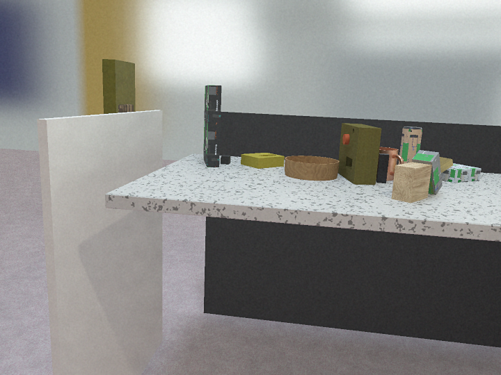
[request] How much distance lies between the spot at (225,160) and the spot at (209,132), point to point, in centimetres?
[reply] about 11 cm
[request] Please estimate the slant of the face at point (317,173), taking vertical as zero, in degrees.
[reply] about 4 deg
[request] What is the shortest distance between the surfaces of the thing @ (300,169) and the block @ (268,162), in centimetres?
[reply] about 7 cm
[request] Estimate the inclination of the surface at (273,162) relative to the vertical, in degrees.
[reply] about 0 deg
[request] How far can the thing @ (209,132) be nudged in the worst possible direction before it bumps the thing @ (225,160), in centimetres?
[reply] about 1 cm
